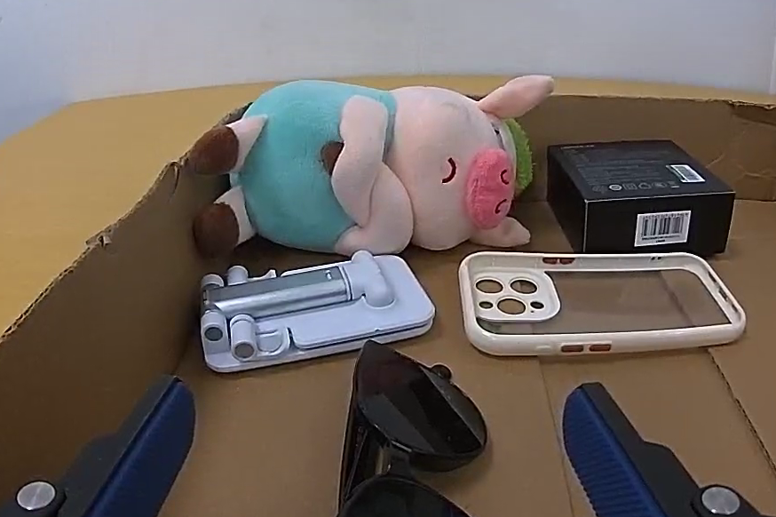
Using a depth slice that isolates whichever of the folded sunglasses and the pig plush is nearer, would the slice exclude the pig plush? yes
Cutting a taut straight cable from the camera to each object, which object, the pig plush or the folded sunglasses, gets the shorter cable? the folded sunglasses
